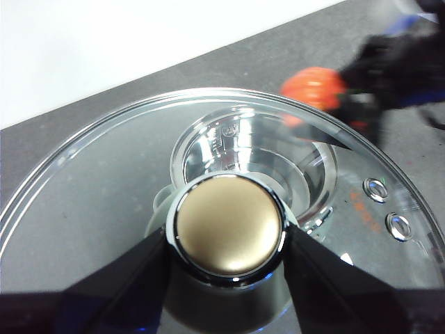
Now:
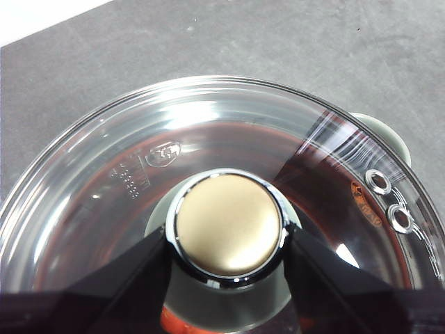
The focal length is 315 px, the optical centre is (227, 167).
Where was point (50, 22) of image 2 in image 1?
[166, 66]
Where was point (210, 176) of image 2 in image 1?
moved
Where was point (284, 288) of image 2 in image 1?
moved
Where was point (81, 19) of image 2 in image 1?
[183, 65]
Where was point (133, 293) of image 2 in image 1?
on the gripper
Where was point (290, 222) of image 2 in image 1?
moved
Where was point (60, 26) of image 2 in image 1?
[171, 68]
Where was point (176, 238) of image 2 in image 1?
moved
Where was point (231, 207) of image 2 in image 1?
moved
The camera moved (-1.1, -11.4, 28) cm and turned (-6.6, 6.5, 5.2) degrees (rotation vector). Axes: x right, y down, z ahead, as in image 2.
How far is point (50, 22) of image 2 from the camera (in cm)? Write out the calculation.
Same point in image 1: (166, 66)
Lens distortion: small
Without the rotation = (166, 66) rotated by (6.6, -6.5, -5.2) degrees = (113, 29)
Shift in x = 113 - 50 = 63 px
Pixels from centre = 113 - 227 = -114 px
Depth = (focal length × move right - pixels from centre × move ahead) / shift = (315 × (-1.1) - (-114) × 28) / 63 = (-346.5 - (-3192)) / 63 = 2845.5 / 63 = 45.2 cm
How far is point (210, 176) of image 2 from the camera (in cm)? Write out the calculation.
Same point in image 1: it moved, so can't triangulate
Estimated depth ≈ 12.0 cm
